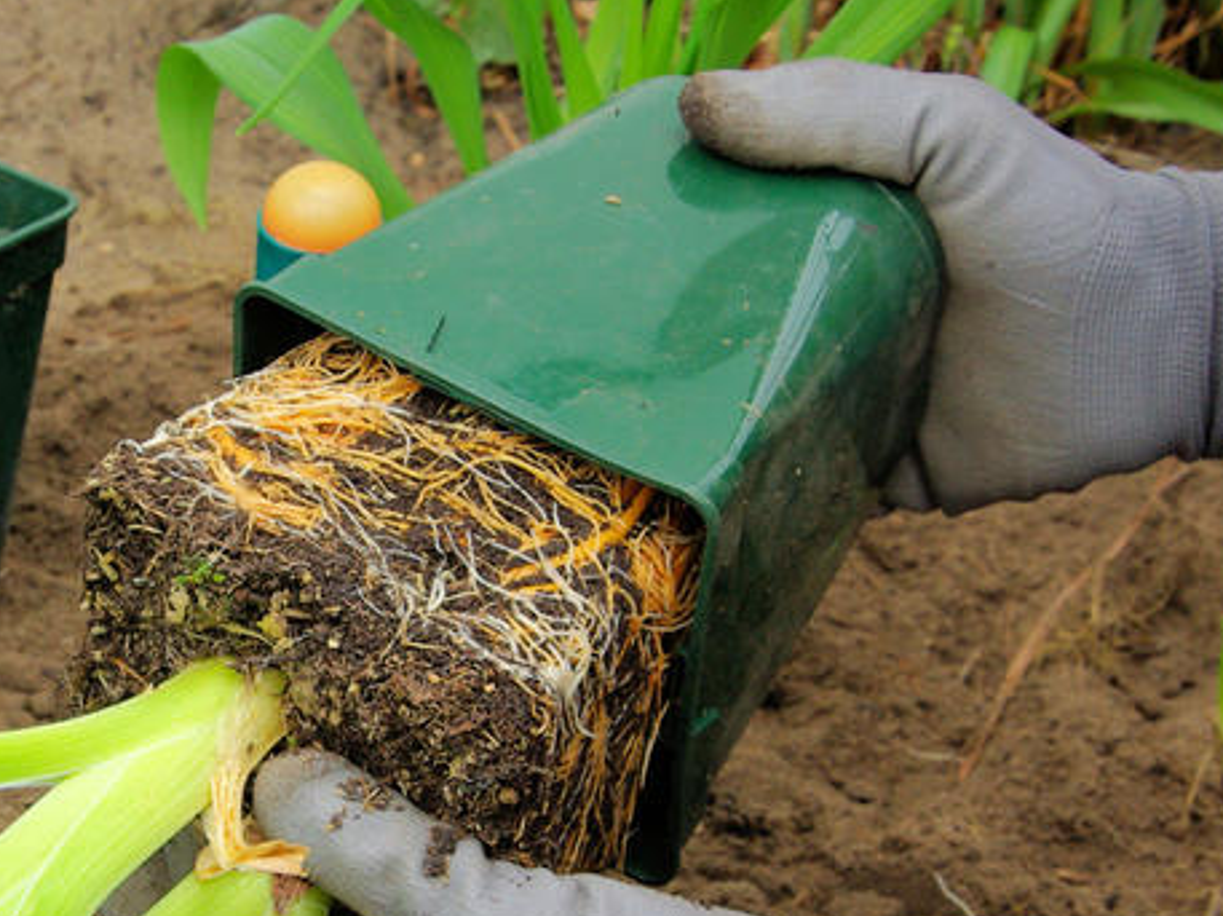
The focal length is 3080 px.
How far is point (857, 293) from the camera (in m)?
0.84
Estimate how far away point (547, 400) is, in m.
0.78
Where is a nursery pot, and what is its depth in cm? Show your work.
Position in the image: (665, 368)
Endpoints: (488, 170), (836, 566)
Size in the image = √((836 − 488)² + (566 − 170)²) = 527 px
Actual size ≈ 14.0 cm
Distance from the camera = focal length × actual size ÷ size in the image = 3080 × 14.0 ÷ 527 = 81.8 cm
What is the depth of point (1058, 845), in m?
1.03
